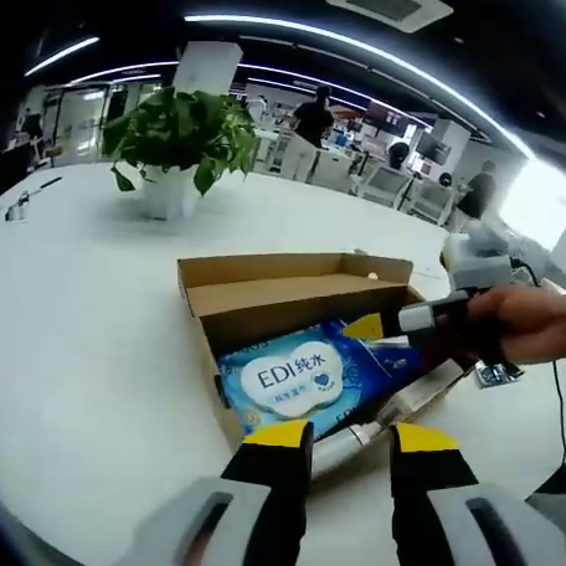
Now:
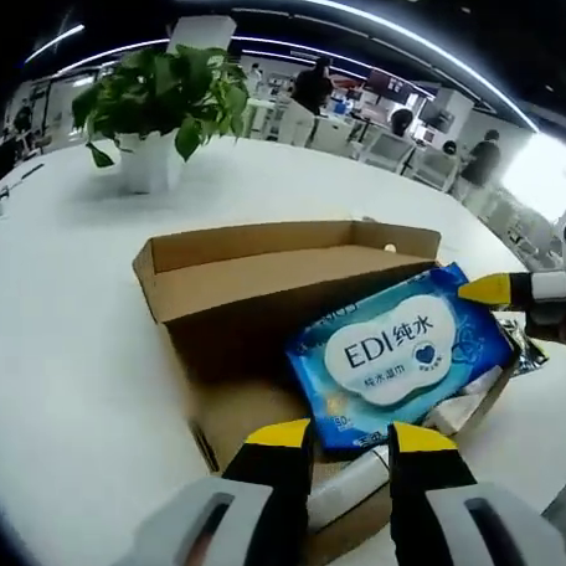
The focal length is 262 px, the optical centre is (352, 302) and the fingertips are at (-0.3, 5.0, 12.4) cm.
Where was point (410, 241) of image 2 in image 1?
[389, 270]
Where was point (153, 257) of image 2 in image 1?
[182, 275]
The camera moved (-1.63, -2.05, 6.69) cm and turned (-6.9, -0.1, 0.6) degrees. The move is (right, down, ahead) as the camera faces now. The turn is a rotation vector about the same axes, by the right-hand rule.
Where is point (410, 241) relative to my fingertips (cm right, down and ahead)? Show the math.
Same point in image 1: (389, 270)
Lens distortion: small
Without the rotation = (389, 270) rotated by (6.9, 0.1, -0.6) degrees = (390, 237)
Parallax in x = 390 − 410 = -20 px
Pixels from centre = 390 − 352 = 38 px
Depth = (focal length × move right − pixels from centre × move ahead) / parallax = (262 × (-1.63) − 38 × 6.69) / (-20) = (-427.06 − 254.22) / (-20) = -681.28 / (-20) = 34.1 cm
Right of the camera ≈ 7.8 cm
Down from the camera ≈ -8.3 cm
From the fingertips = (right, down, depth) − fingertips = (7.8, -8.3, 34.1) − (-0.3, 5.0, 12.4) = (8.1, -13.3, 21.7) cm
Between the fingers? no
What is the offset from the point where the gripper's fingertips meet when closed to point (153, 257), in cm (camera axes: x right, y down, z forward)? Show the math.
Same point in image 1: (182, 275)
Lens distortion: too large to triangulate
Estimated depth ≈ 21.8 cm
Right of the camera ≈ -21.3 cm
Down from the camera ≈ -4.9 cm
From the fingertips = (right, down, depth) − fingertips = (-21.3, -4.9, 21.8) − (-0.3, 5.0, 12.4) = (-21.0, -9.9, 9.4) cm
Between the fingers? no
